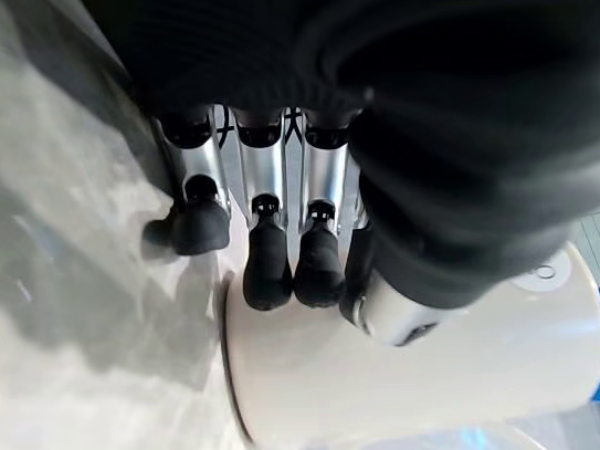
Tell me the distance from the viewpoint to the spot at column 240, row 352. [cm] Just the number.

14.0

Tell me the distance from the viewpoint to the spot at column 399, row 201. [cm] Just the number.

6.8

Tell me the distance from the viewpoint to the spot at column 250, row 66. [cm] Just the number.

7.1

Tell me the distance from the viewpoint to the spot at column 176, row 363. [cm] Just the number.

9.8

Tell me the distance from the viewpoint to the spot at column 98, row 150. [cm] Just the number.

7.6

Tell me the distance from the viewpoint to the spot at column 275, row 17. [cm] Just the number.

5.9

